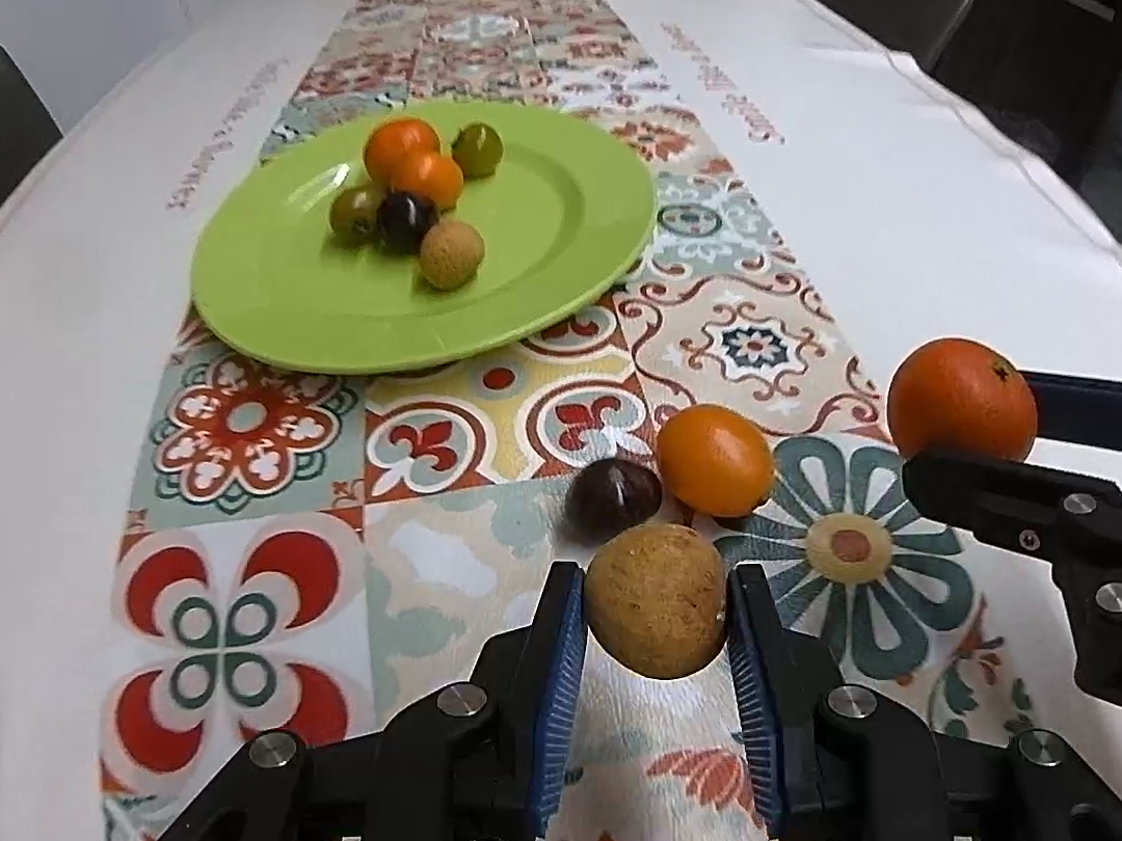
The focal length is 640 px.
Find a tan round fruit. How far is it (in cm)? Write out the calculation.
Location: (653, 588)
Endpoints: (652, 526), (658, 678)
Span in the image = sqrt((658 - 652)^2 + (678 - 526)^2) = 152 px
Physical span ≈ 2.8 cm
Distance = focal length * physical span / span in the image = 640 * 2.8 / 152 = 11.8 cm
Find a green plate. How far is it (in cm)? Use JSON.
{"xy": [567, 209], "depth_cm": 28.7}
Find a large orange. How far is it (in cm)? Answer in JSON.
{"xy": [954, 396], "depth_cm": 14.1}
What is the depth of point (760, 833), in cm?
13.9
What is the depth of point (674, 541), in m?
0.115
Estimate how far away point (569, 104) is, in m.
0.387
